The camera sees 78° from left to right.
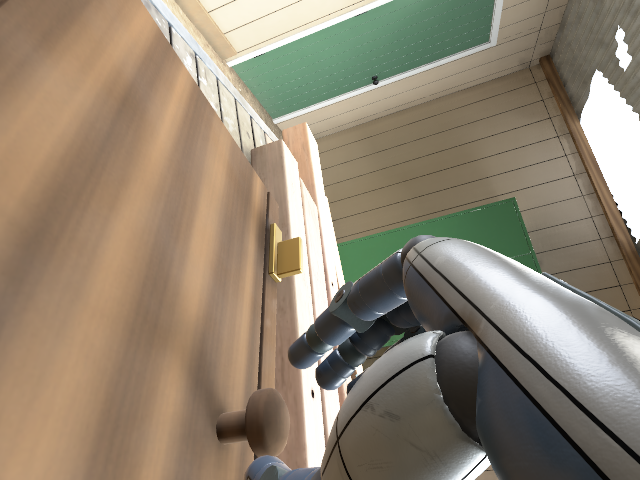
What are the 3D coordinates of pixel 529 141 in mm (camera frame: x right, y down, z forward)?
(1879, -883, 3514)

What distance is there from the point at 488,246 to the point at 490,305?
3151 millimetres

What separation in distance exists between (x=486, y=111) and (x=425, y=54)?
87.8 centimetres

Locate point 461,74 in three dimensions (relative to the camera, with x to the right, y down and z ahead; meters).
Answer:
(1.301, -1.522, 3.603)

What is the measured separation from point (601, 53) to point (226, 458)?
11.764 feet

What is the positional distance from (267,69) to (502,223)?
2.192m

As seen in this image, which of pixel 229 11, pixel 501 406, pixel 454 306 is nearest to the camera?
pixel 501 406

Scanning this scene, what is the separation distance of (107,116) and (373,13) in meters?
3.085

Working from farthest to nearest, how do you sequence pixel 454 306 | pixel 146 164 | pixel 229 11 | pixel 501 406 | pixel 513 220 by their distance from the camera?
1. pixel 513 220
2. pixel 229 11
3. pixel 146 164
4. pixel 454 306
5. pixel 501 406

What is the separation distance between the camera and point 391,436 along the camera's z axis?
7.7 centimetres

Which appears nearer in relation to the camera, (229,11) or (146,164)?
(146,164)

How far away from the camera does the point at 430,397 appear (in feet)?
0.247

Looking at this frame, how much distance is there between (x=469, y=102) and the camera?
12.379 feet

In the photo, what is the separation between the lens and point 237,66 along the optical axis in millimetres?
3035

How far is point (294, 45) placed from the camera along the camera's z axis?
9.640ft

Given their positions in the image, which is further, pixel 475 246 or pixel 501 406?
pixel 475 246

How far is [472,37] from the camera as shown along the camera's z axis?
318.6 cm

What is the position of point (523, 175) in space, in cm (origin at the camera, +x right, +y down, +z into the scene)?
(179.7, -56.9, 346.0)

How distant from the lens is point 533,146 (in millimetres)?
3493

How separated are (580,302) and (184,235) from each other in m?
0.177

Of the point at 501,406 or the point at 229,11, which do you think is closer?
the point at 501,406

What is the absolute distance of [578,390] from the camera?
56 millimetres

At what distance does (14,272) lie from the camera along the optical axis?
11.5cm
